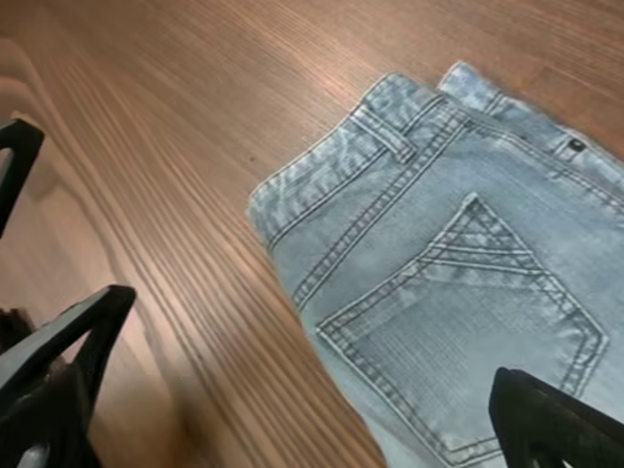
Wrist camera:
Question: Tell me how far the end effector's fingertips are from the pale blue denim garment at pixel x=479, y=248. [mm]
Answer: 192

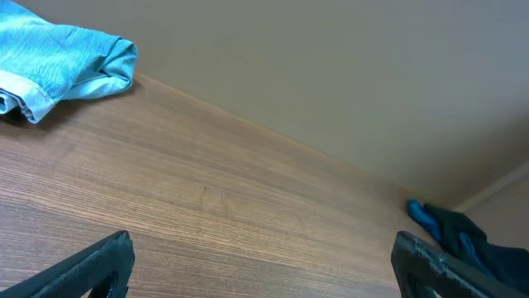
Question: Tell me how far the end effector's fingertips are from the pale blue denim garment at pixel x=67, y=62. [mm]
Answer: 393

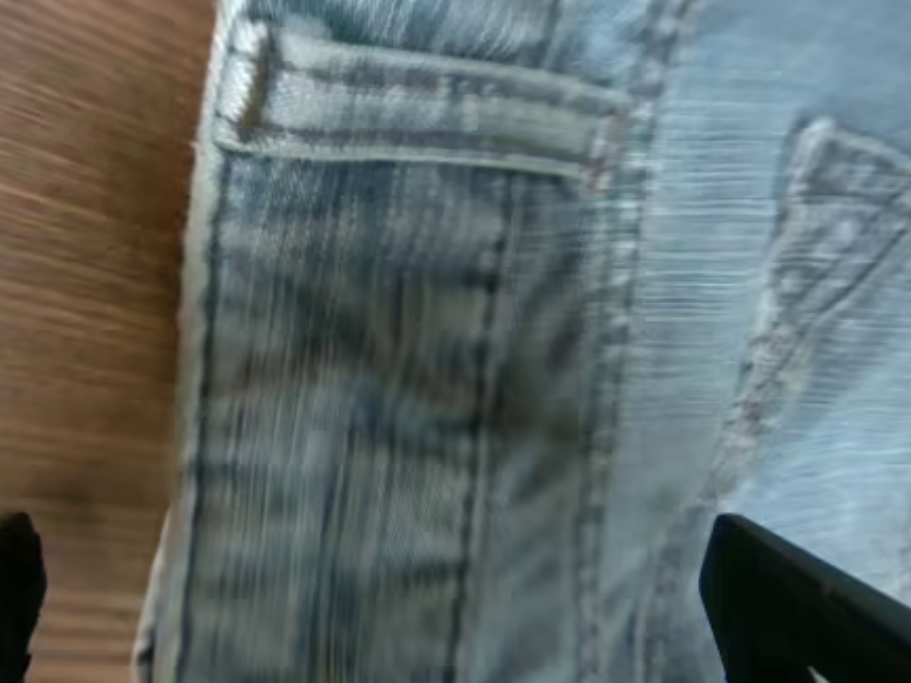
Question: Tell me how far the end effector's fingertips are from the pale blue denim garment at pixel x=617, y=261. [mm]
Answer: 80

